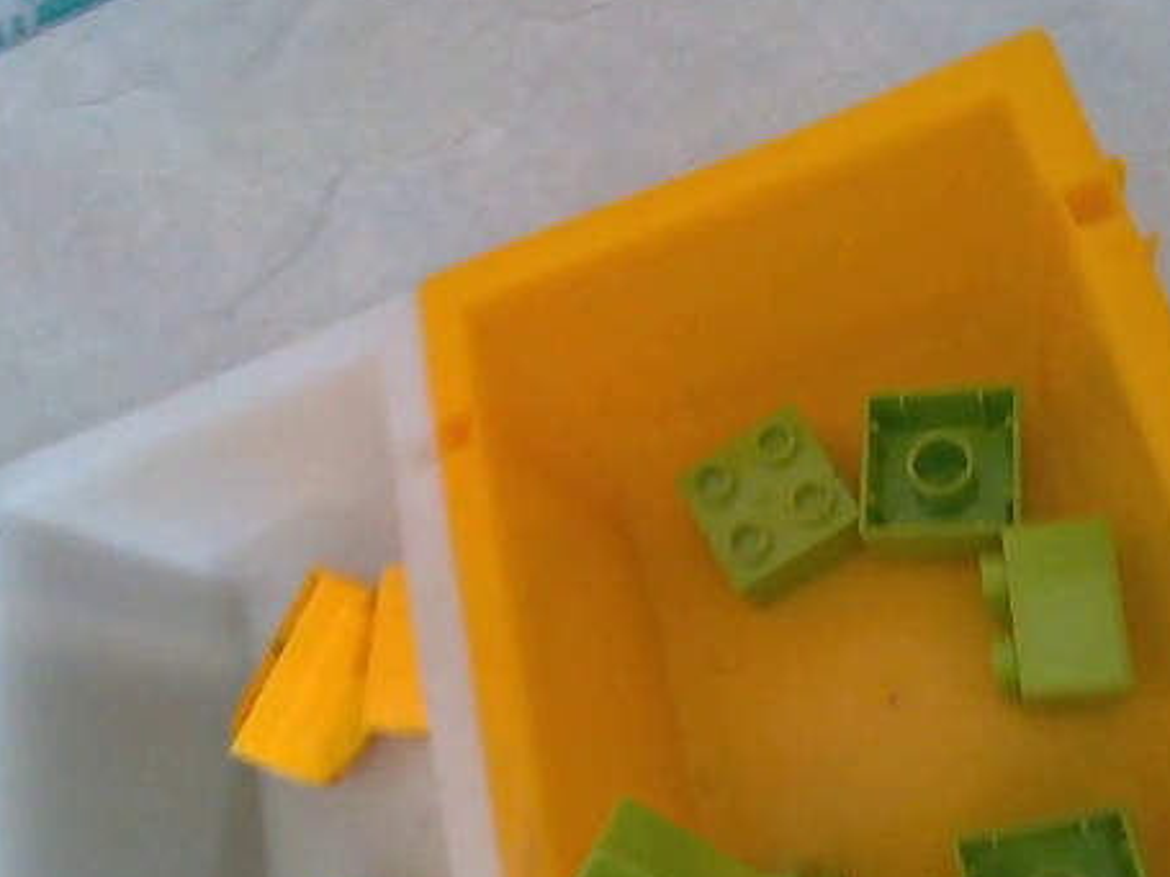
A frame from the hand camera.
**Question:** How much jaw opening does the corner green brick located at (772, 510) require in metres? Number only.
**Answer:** 0.031

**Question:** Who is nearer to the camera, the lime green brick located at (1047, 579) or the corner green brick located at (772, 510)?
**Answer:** lime green brick

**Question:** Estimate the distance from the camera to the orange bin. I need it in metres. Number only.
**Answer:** 0.185

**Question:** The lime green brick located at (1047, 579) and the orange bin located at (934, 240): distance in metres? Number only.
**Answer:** 0.066

